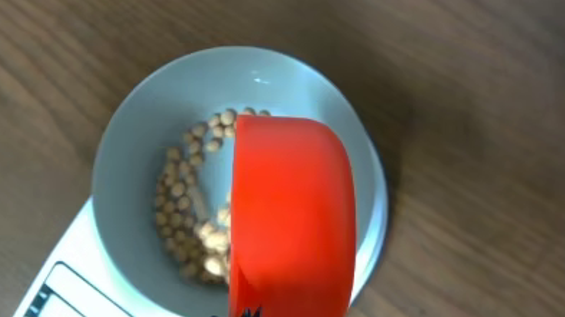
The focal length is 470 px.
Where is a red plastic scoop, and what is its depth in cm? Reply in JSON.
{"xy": [293, 197], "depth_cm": 10.8}
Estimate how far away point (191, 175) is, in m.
0.238
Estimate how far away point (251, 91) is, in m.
0.226
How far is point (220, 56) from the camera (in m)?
0.206
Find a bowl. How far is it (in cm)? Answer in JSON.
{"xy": [220, 78], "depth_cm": 21.9}
